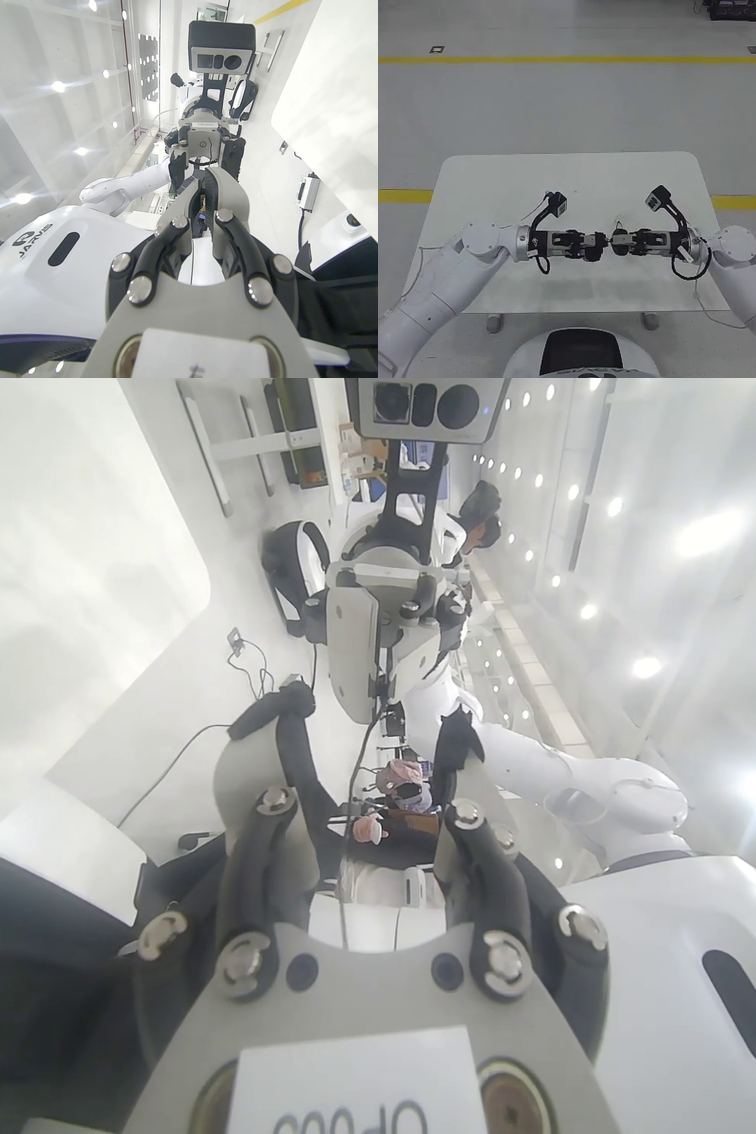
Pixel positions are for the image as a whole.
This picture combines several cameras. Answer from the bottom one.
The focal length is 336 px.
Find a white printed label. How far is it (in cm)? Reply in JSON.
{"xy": [356, 1084], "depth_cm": 4.6}
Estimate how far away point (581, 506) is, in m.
4.987
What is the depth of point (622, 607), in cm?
458.0
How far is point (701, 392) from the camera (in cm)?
341.1
